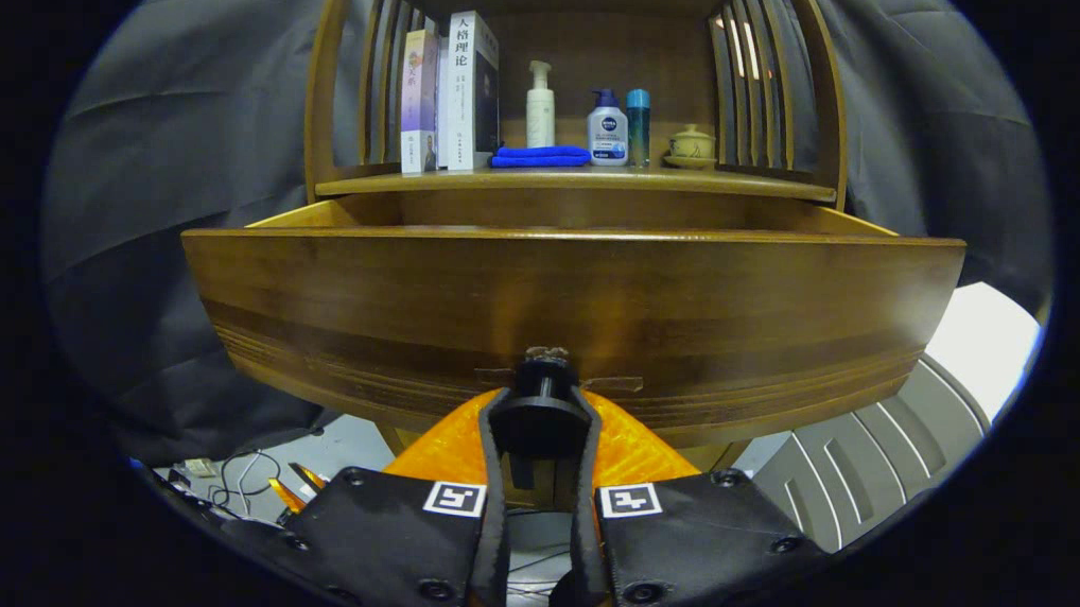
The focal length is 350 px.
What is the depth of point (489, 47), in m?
0.45
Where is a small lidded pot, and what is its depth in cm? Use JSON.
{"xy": [690, 144], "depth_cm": 48.0}
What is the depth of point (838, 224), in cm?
21.5
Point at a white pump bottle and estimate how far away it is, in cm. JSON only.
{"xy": [541, 106], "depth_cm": 48.2}
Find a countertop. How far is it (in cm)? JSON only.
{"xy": [765, 183], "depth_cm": 26.8}
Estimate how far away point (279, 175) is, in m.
0.67
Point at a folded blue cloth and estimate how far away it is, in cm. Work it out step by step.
Pixel: (541, 157)
Edge pixels: (491, 158), (590, 156)
Span in the image = √((590 - 491)² + (158 - 156)²) = 99 px
Actual span ≈ 13.3 cm
Depth = focal length · actual span / span in the image = 350 · 13.3 / 99 = 47.0 cm
